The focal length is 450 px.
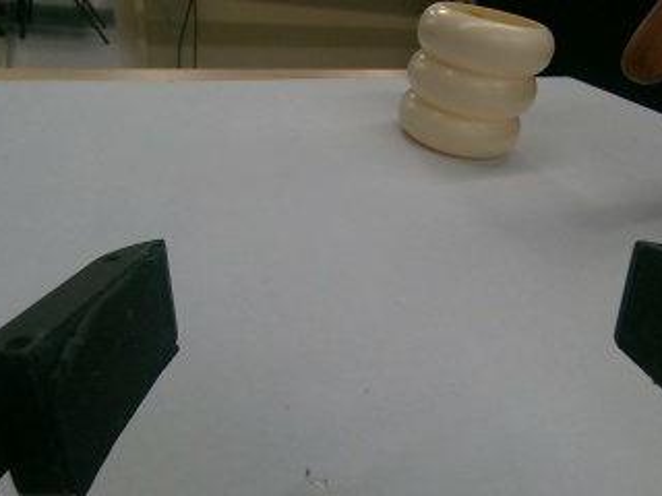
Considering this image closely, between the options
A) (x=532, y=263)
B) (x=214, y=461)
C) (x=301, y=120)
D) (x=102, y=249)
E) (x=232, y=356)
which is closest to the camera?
(x=214, y=461)

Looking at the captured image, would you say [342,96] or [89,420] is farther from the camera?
[342,96]

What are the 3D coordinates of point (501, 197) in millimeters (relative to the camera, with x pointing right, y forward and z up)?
(120, 310, 36)

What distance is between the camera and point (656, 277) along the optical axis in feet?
0.27

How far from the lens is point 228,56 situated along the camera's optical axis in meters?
1.51

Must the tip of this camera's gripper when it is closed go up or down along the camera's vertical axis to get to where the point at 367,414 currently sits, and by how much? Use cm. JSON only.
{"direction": "down", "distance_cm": 5.6}

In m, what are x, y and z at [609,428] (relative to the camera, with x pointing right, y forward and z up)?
(0.105, 0.165, -0.069)

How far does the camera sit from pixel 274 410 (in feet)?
0.50

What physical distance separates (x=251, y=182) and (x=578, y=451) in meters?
0.21

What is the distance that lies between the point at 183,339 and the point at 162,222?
82mm

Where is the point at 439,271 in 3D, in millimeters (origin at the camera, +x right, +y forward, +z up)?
(56, 231, -12)

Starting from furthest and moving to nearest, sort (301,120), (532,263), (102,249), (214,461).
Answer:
(301,120)
(532,263)
(102,249)
(214,461)

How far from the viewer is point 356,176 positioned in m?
0.30

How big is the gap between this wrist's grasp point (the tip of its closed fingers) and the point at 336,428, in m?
0.07

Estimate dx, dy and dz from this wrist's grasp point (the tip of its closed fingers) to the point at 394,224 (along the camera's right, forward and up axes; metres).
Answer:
(0.023, 0.151, 0.016)

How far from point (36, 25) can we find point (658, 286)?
363.9cm

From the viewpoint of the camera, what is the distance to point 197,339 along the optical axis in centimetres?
17.4

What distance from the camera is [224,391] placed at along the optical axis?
157mm

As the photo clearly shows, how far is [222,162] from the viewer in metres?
0.29

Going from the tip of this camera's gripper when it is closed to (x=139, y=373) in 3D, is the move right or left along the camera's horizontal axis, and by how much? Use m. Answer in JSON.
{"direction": "left", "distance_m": 0.047}

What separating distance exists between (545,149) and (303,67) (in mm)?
1385

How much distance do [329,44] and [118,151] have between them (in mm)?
1497

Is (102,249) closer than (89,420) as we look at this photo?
No

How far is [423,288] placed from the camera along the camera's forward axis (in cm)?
21.7

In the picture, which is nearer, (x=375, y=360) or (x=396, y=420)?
(x=396, y=420)

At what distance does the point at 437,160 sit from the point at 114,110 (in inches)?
9.64

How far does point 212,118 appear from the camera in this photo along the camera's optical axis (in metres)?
0.35
